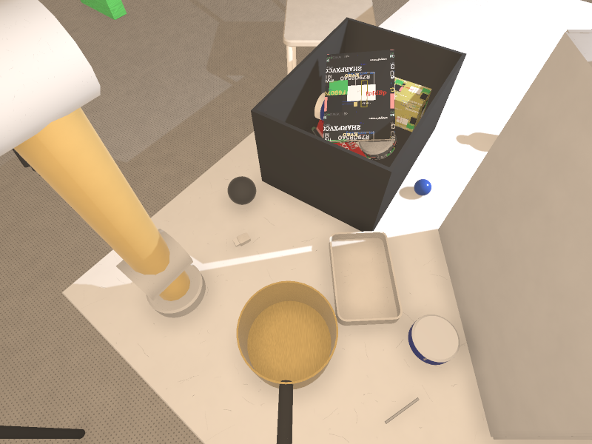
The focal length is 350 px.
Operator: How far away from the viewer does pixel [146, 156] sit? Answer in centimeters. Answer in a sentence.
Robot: From the lens, pixel [146, 156] is about 184.2 centimeters away.
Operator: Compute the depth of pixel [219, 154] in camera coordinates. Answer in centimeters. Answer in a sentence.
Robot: The camera depth at pixel [219, 154] is 184.1 centimeters.
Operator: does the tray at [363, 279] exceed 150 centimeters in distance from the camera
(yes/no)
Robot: No
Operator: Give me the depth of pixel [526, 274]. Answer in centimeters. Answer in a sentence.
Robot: From the viewpoint of this photo, pixel [526, 274] is 47.7 centimeters away.
